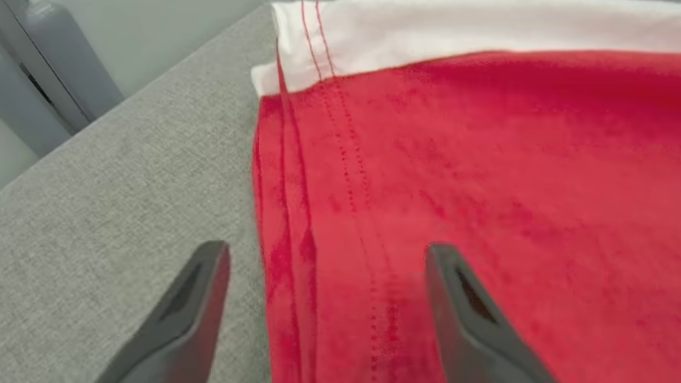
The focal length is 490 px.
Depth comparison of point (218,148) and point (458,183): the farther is point (218,148).
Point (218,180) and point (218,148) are 1.8 centimeters apart.
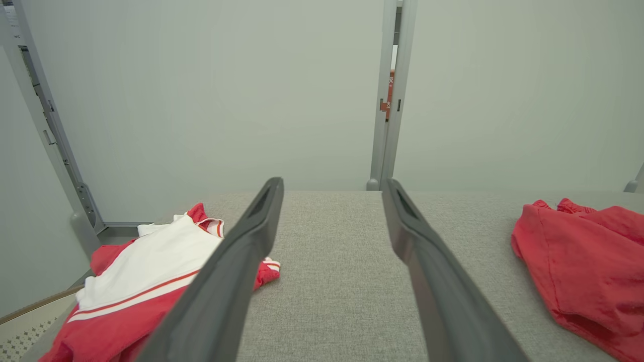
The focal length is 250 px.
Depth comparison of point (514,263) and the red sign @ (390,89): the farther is the red sign @ (390,89).
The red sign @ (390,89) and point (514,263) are 55.1 centimeters apart.
